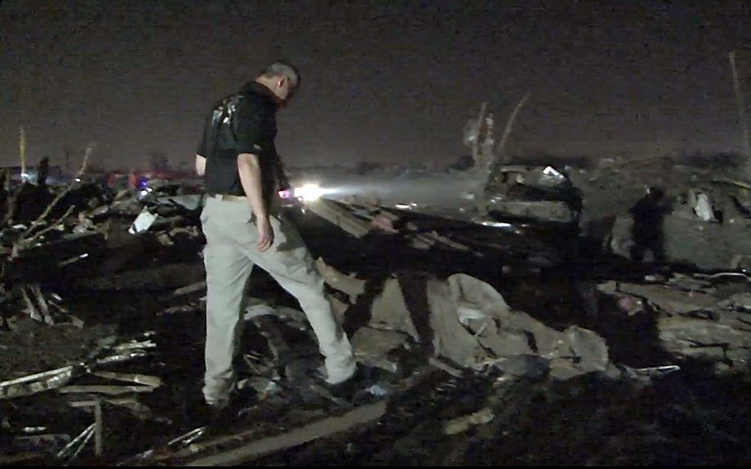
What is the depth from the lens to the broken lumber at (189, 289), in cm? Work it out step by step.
Opposite edges: (173, 294), (206, 284)
True size across the view: about 30.4 cm
Size in the image = sqrt((206 - 173)^2 + (294 - 284)^2) = 34 px
Focal length: about 710 px
Depth = focal length * true size / size in the image = 710 * 30.4 / 34 = 634.8 cm
